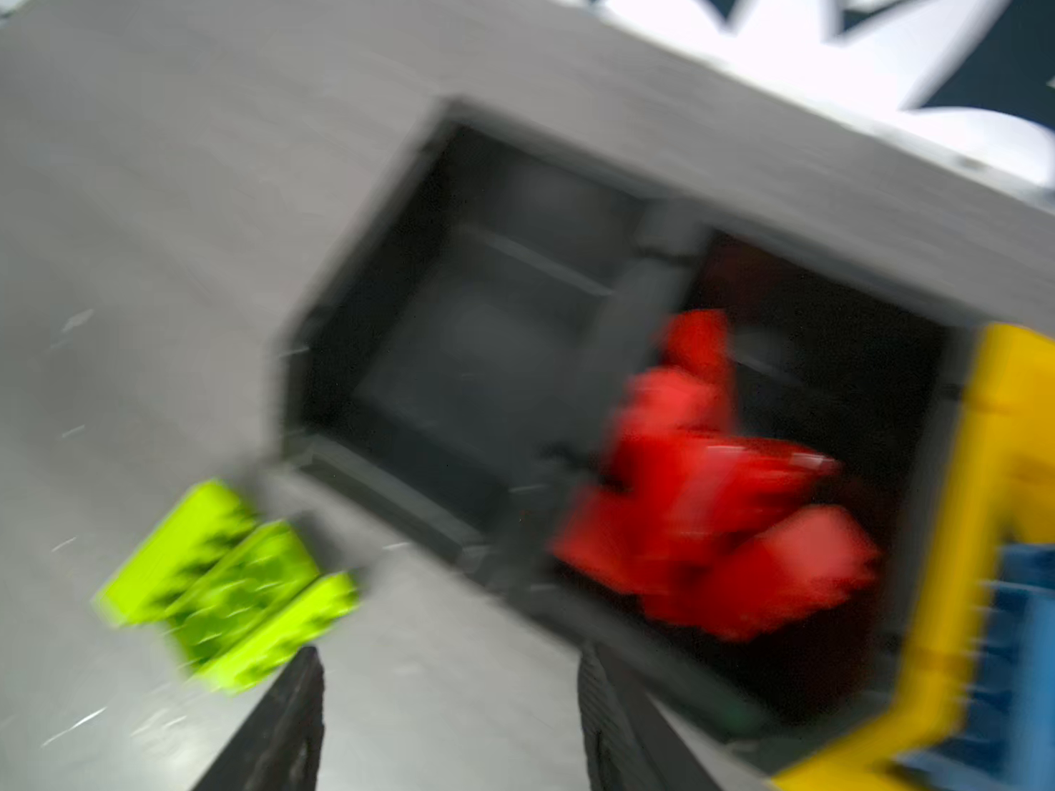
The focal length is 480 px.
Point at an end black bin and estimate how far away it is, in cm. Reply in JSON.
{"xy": [478, 333], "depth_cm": 27.4}
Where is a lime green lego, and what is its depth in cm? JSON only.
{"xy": [224, 578], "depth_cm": 22.5}
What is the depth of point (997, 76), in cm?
27.9
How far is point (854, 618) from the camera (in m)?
0.170
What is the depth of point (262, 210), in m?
0.319
